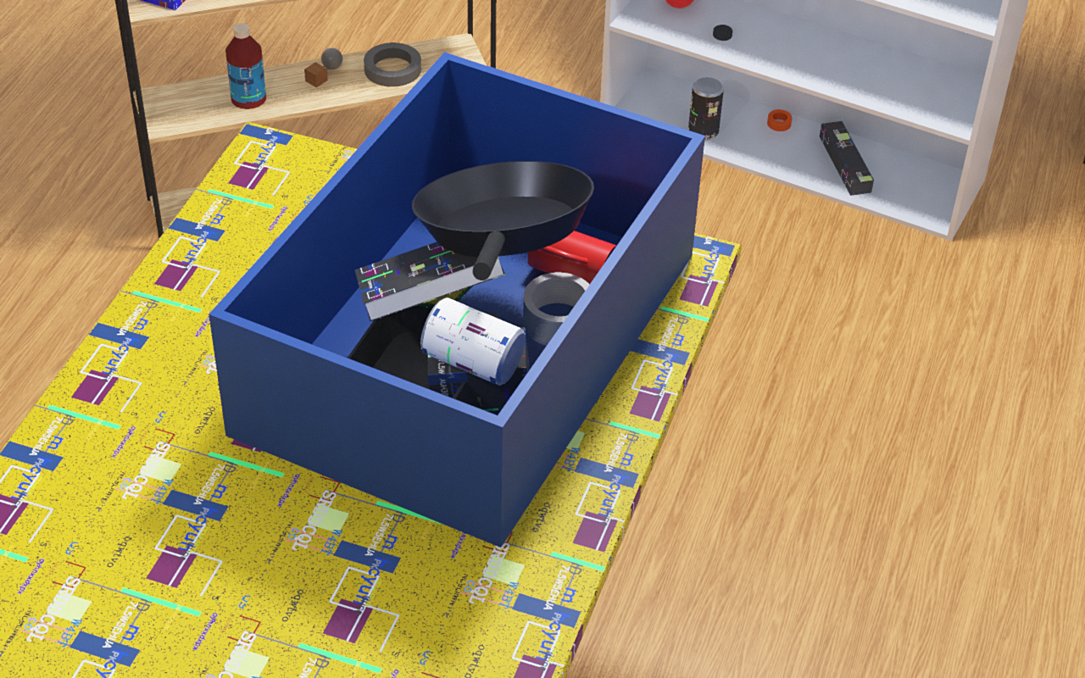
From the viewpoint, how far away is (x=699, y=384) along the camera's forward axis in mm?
3538

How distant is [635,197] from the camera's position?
2.67 meters

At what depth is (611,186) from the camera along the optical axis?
2.68 m

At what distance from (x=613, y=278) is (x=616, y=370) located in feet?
0.66

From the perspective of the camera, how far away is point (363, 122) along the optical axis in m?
4.06

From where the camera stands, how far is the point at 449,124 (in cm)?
274.8

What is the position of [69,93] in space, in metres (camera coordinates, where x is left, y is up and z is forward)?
(1.027, 0.532, 4.110)

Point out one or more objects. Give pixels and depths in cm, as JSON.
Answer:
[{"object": "book", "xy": [416, 279], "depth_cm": 241.8}, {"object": "pan", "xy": [503, 208], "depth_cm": 254.5}]

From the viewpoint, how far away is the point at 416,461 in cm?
229.5

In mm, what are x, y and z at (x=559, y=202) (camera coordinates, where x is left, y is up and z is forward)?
(-23, 184, 2546)

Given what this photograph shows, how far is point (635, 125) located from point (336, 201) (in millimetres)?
425

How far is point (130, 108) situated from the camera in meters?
4.08

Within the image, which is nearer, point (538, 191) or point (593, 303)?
point (593, 303)

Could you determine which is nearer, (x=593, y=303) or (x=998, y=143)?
(x=593, y=303)

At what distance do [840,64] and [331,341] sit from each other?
1.63m

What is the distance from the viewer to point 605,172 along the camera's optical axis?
2669mm

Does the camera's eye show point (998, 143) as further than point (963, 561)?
Yes

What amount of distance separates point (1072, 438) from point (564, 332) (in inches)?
59.85
